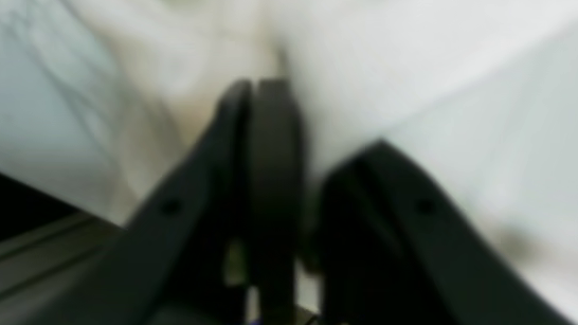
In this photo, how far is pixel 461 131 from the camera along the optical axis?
0.522 feet

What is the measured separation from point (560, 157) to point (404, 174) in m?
0.072

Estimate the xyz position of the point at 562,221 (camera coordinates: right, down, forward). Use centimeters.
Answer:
(7.2, 1.6, 15.2)

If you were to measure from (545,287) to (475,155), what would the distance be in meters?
0.041

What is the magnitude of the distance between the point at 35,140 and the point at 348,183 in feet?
0.630

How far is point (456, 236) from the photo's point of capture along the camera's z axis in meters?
0.080

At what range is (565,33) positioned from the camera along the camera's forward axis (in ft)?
0.449

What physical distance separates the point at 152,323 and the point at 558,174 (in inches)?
4.70

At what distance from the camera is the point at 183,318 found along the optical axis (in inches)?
3.07

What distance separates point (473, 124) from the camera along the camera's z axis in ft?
0.515

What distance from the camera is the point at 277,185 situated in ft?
0.288

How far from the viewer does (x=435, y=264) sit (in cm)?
7.4

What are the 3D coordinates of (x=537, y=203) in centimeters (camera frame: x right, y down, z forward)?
(6.6, 1.1, 15.4)

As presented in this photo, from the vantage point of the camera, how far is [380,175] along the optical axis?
96 mm

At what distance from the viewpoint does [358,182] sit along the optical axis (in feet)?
0.324

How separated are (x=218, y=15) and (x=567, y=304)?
0.121 metres

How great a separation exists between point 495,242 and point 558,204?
20 mm

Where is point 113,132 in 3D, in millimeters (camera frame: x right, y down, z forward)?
(-58, -10, 194)
